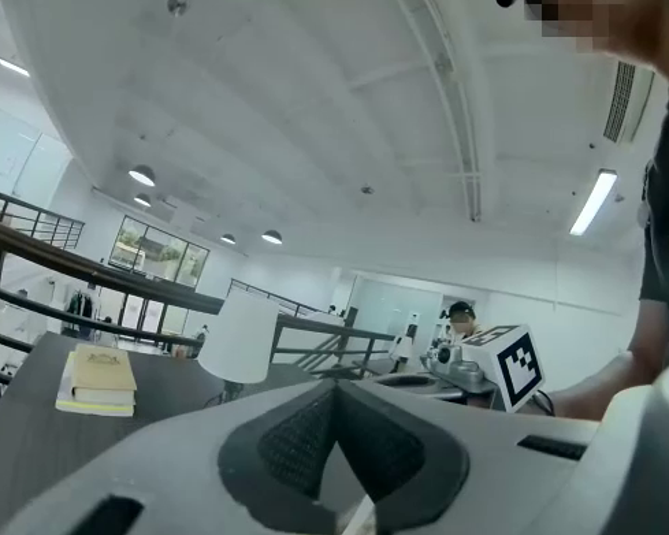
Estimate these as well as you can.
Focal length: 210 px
If I drew a straight line from the lamp seen at <241, 337> to pixel <509, 272>, how long would it be (m)? ~4.25 m
Now determine: the lamp seen at <241, 337> or pixel <509, 272>, which is farther from the camera? Looks like pixel <509, 272>.
Find the depth of pixel <249, 267>. In m, please. 6.99 m, roughly.
Depth comparison between pixel <448, 256> and pixel <270, 277>: which is farther? That's pixel <270, 277>.
For this image, determine the depth of pixel <234, 259>. In m, please. Somewhere near 6.76 m.
Would you say pixel <263, 178> lies more than 7.9 m from where the camera is? Nope
how far pixel <249, 267> from pixel <448, 256>
In m, please. Approximately 6.15 m.
